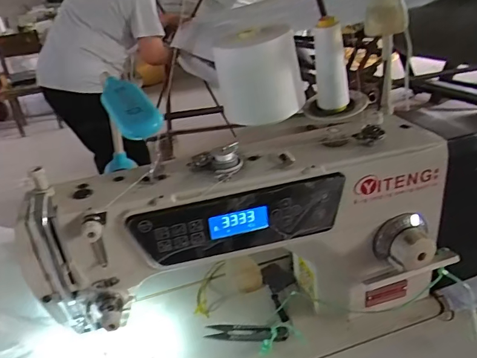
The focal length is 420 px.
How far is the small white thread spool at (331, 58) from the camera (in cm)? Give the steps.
Edges: (329, 16), (333, 111)
Physical span ≈ 16.4 cm
Span in the image = √((333 - 329)² + (111 - 16)²) = 95 px
Distance from the camera = focal length · physical span / span in the image = 420 · 16.4 / 95 = 72.5 cm
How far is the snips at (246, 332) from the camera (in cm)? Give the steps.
Edges: (206, 328), (288, 330)
Physical span ≈ 9.7 cm
Span in the image = √((288 - 206)² + (330 - 328)²) = 82 px
Distance from the camera = focal length · physical span / span in the image = 420 · 9.7 / 82 = 49.7 cm
